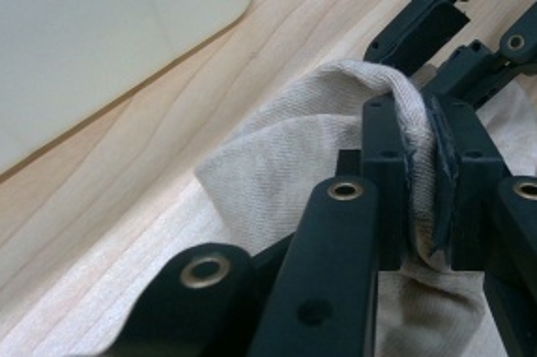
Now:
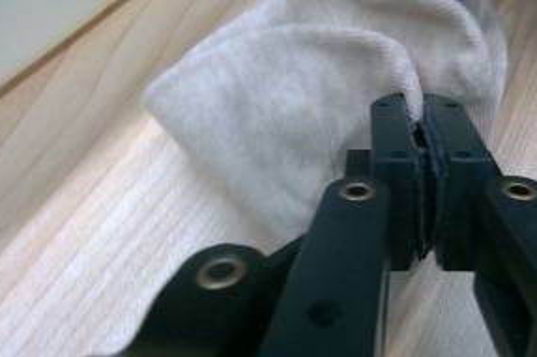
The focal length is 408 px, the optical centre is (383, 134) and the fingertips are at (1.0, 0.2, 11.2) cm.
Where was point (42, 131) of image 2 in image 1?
[101, 173]
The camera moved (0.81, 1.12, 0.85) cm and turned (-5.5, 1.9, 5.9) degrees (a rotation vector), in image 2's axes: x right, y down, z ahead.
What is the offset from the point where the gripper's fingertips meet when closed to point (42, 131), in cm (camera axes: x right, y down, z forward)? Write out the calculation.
Match in image 1: (101, 173)
Lens distortion: small
Corrected for the turn = (101, 173) rotated by (5.5, -1.9, -5.9) degrees = (87, 164)
Parallax in x = 87 - 42 = 45 px
Pixels from centre = 87 - 383 = -296 px
Depth = (focal length * move right - pixels from centre * move ahead) / parallax = (408 * 0.81 - (-296) * 0.85) / 45 = (330.48 - (-251.6)) / 45 = 582.08 / 45 = 12.9 cm
Right of the camera: about -11.0 cm
Down from the camera: about -0.1 cm
Offset = (right, down, depth) - fingertips = (-11.0, -0.1, 12.9) - (1.0, 0.2, 11.2) = (-12.0, -0.3, 1.7) cm
Between the fingers? no
